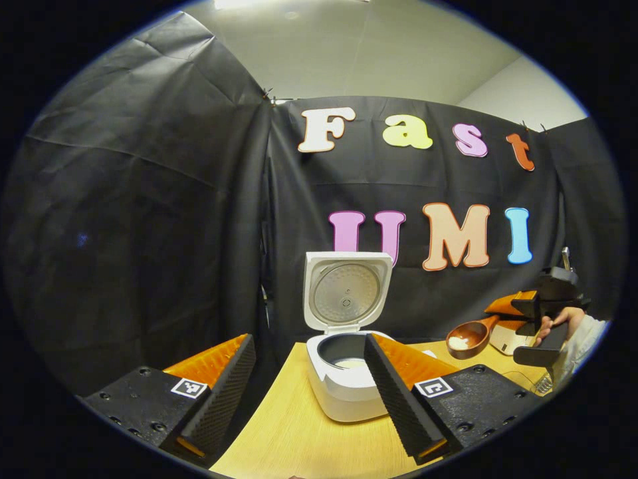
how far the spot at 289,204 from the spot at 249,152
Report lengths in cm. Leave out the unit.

31.4

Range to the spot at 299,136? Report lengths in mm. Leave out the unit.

942

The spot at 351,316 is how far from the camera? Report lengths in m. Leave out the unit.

0.548

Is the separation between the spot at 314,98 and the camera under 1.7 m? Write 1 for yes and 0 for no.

1

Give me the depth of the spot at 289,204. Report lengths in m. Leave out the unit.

0.903

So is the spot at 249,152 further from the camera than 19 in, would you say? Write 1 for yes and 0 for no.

1

